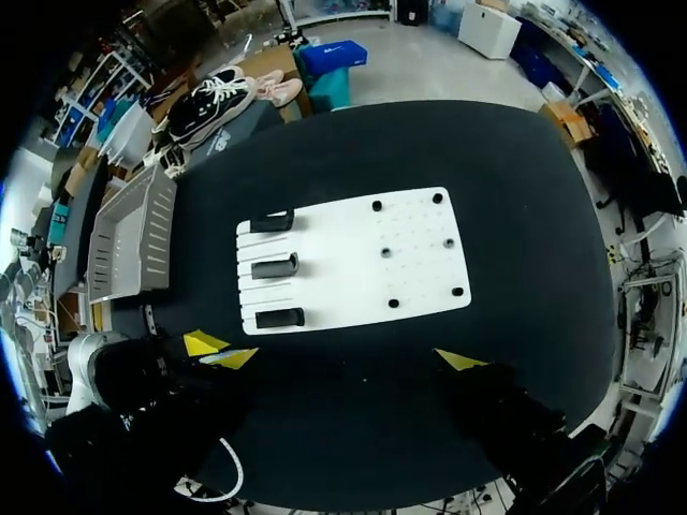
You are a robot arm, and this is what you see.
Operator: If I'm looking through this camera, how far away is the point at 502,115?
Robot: It's about 28.6cm away.
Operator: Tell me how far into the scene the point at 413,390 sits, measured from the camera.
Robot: Its depth is about 25.2cm.
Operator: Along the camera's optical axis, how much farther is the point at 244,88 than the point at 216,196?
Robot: It's 11.9cm farther away.
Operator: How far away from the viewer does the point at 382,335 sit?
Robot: About 26.6cm from the camera.
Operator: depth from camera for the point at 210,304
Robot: Estimated at 29.9cm.
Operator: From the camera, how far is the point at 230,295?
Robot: Depth: 29.6cm.
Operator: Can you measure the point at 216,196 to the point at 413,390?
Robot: 42.1cm or so.
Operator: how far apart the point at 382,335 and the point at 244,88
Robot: I get 71.2cm.
